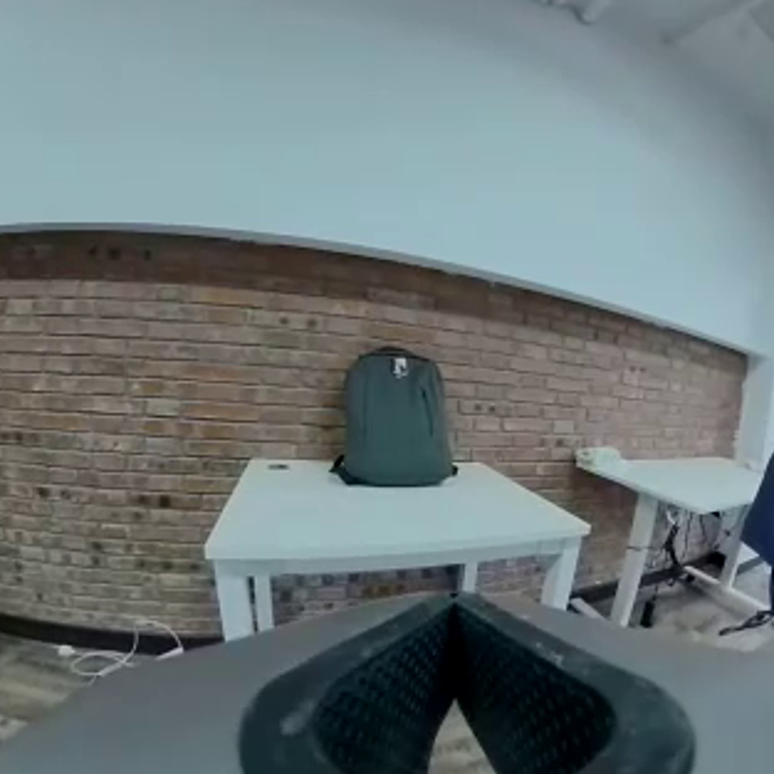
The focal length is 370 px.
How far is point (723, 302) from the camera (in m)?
1.62
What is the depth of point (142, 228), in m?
0.80
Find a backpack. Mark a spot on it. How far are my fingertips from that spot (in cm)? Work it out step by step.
Where the fingertips would meet: at (470, 586), depth: about 11.0 cm
Backpack: at (396, 421), depth: about 99.5 cm
Forward = object depth - fingertip depth = 99.5 - 11.0 = 88.5 cm
Right of the fingertips: about -13.9 cm
Down from the fingertips: about -3.8 cm
Straight-line distance = sqrt(forward^2 + right^2 + down^2) = sqrt(88.5^2 + (-13.9)^2 + (-3.8)^2) = 89.7 cm
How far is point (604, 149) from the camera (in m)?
1.24
